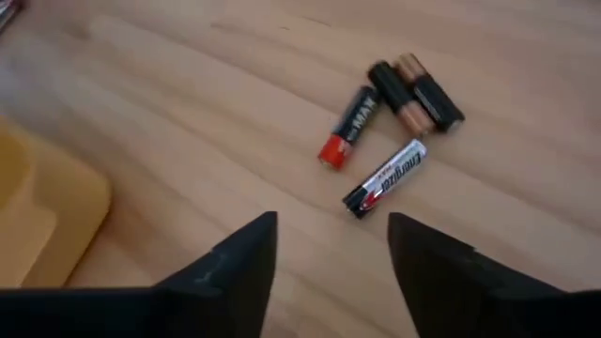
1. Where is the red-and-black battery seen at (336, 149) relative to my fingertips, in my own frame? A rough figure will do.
right by 1 centimeter, up by 1 centimeter, forward by 6 centimeters
